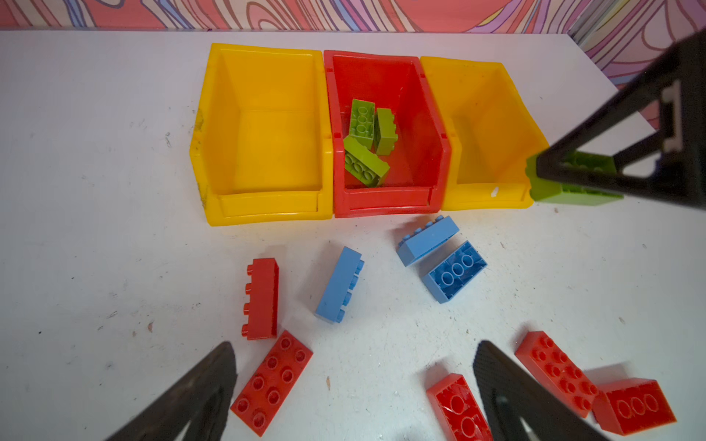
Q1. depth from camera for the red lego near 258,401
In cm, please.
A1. 19.4 centimeters

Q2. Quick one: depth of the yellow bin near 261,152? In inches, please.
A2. 12.1 inches

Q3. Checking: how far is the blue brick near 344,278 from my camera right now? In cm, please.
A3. 23.0 centimeters

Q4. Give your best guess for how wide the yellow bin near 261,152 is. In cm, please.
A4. 12.2 centimeters

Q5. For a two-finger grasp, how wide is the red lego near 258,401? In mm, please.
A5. 31 millimeters

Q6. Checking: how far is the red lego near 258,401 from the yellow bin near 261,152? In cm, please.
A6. 24.4 centimeters

